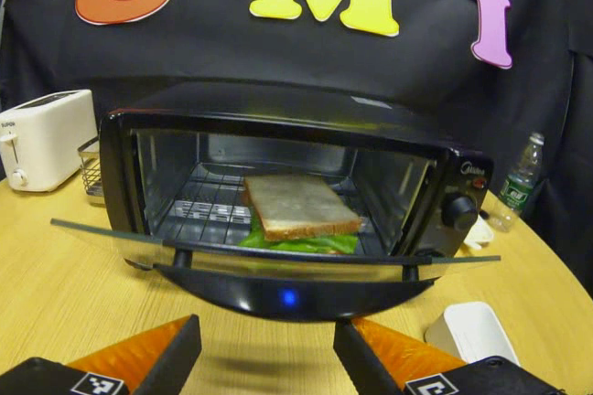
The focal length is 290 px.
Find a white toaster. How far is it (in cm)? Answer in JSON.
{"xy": [43, 127], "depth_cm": 33.7}
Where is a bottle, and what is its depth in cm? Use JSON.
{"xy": [522, 176], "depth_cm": 35.6}
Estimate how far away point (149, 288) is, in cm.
26.6
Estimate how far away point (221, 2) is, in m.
0.461
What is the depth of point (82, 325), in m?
0.206
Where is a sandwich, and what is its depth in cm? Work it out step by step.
Location: (303, 221)
Edge pixels: (249, 208), (359, 218)
Apparent span = √((359 − 249)² + (218 − 208)²) = 110 px
True span ≈ 9.8 cm
Distance from the camera = focal length × true span ÷ apparent span = 290 × 9.8 ÷ 110 = 25.8 cm
